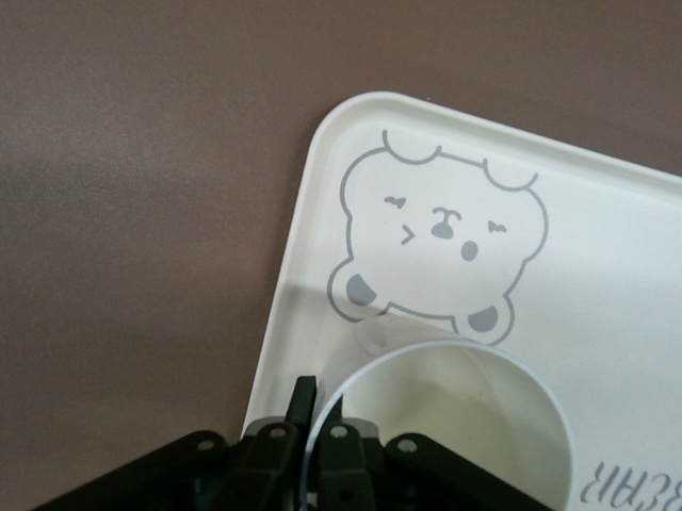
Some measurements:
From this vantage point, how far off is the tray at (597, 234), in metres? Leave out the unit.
0.205
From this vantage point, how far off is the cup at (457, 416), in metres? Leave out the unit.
0.181
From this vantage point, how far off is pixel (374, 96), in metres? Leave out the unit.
0.180
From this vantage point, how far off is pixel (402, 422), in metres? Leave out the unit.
0.196
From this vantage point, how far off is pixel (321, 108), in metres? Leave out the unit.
0.191
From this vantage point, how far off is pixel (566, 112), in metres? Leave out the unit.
0.202
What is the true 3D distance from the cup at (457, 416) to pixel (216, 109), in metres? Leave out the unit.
0.175
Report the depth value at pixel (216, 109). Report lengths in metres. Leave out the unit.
0.187
